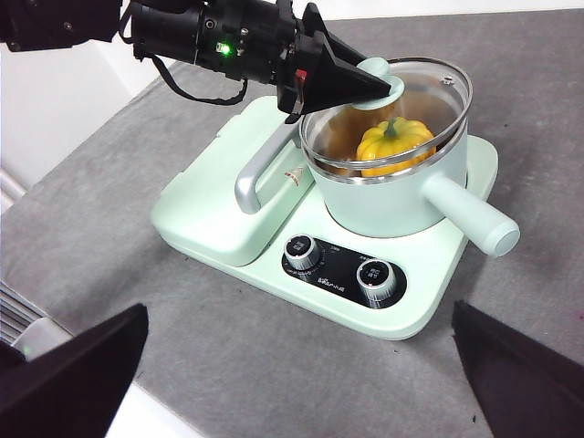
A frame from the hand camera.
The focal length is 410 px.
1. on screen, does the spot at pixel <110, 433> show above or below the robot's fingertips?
below
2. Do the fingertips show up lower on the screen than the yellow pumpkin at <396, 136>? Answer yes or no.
yes
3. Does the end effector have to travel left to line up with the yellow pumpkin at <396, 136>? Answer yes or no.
no
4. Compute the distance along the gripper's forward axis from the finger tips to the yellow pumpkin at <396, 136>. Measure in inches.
12.2
